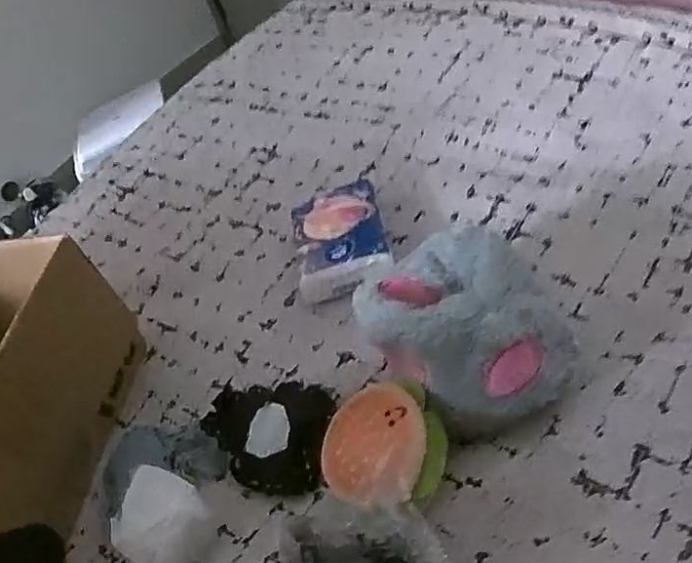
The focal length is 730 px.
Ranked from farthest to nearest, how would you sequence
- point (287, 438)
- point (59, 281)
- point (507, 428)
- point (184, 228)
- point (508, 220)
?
point (184, 228)
point (508, 220)
point (59, 281)
point (287, 438)
point (507, 428)

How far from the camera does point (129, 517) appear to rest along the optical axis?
0.962 ft

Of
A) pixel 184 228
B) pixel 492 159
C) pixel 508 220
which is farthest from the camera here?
pixel 184 228

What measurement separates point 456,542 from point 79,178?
3.967ft

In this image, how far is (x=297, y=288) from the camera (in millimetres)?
410

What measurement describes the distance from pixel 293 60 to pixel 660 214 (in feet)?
1.101

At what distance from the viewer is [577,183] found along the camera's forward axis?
39.2cm

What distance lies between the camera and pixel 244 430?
330 millimetres

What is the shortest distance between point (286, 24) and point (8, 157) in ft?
3.186

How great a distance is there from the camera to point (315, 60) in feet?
1.860

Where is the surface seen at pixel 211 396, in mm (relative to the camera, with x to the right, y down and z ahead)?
(-70, 58, 370)

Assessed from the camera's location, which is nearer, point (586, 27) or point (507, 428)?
point (507, 428)

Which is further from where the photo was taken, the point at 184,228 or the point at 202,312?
the point at 184,228

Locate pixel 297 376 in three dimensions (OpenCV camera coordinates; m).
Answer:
(-0.024, 0.046, 0.358)

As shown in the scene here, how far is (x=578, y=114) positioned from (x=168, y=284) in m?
0.276

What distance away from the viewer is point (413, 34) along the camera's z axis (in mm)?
549

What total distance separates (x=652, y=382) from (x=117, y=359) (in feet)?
0.883

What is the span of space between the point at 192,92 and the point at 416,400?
1.359 feet

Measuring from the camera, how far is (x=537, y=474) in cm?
26.9

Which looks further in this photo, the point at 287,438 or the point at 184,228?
the point at 184,228

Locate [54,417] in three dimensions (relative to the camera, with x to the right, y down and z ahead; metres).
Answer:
(-0.145, 0.062, 0.336)

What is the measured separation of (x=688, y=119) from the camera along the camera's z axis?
405mm

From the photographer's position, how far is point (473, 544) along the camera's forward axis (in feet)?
0.853
